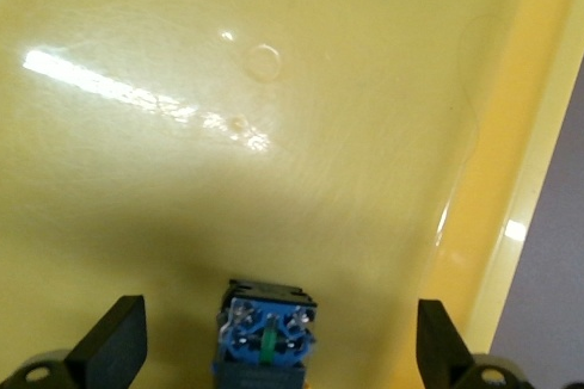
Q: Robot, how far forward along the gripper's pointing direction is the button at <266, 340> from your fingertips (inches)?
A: Roughly 0.3 in.
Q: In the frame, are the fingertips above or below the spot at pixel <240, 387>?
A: In the frame, the fingertips are above the spot at pixel <240, 387>.
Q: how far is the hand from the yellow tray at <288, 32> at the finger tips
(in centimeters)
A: 11.7 cm in a straight line.
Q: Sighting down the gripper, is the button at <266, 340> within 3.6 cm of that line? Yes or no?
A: yes
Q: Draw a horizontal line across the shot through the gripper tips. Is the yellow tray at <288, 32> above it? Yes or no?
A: Yes.
